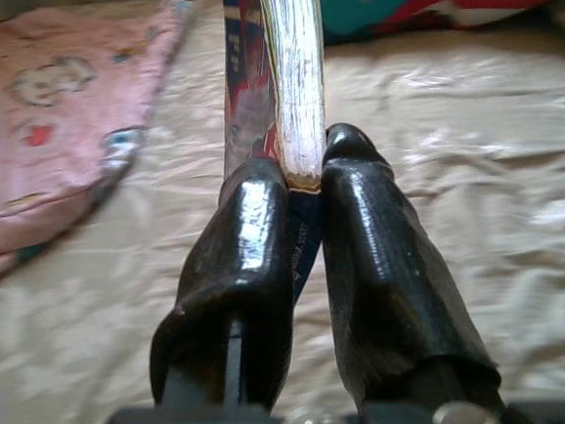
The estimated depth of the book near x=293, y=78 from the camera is 8 cm.
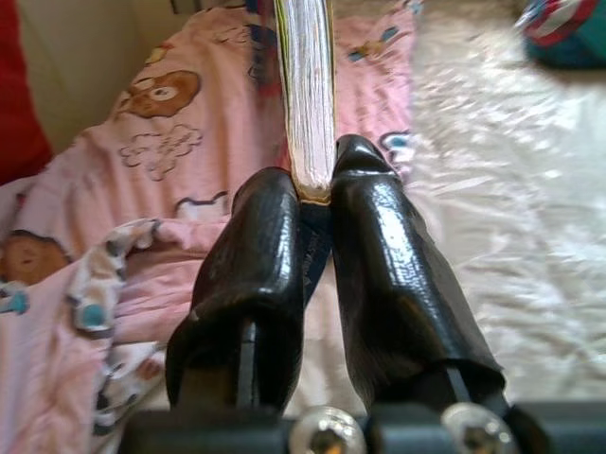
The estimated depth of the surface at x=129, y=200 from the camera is 57 cm.
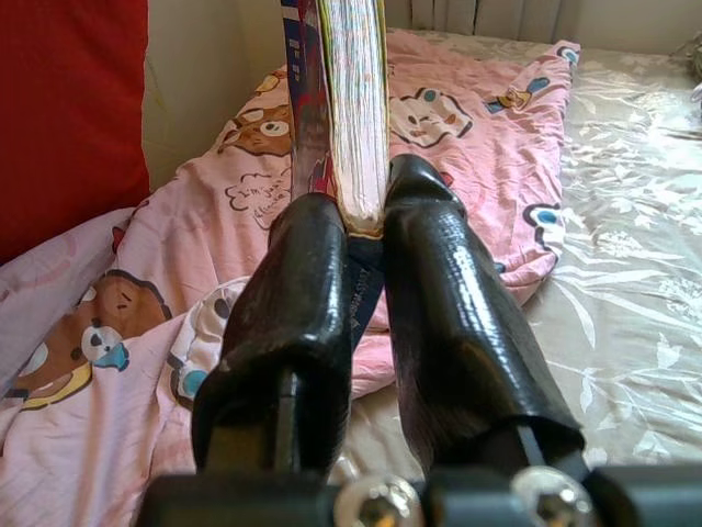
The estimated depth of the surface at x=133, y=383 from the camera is 40 cm.
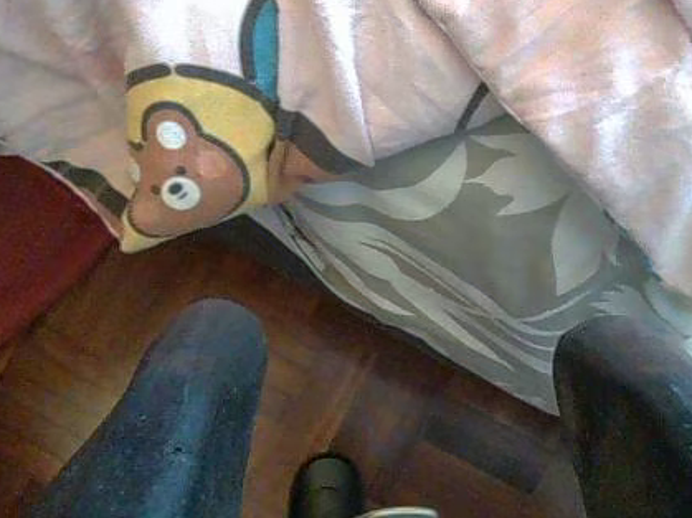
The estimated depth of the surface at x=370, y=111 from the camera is 22 cm.
